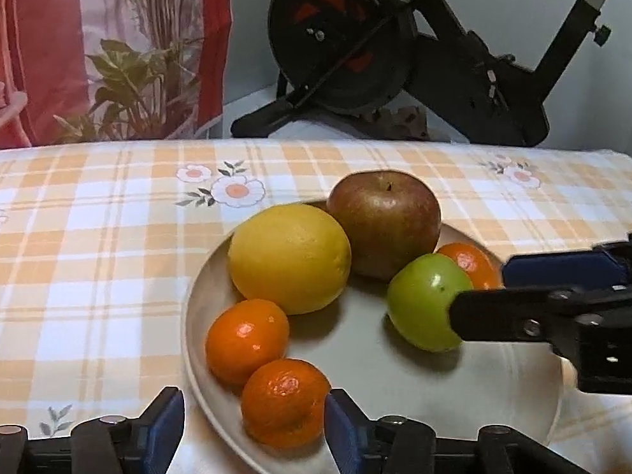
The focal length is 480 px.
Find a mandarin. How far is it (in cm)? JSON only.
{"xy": [285, 403], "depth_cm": 18.1}
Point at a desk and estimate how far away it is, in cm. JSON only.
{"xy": [7, 301], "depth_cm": 25.5}
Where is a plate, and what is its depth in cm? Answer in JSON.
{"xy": [463, 391], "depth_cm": 22.5}
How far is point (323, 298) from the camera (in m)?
0.230
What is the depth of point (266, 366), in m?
0.192
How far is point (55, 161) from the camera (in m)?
0.363
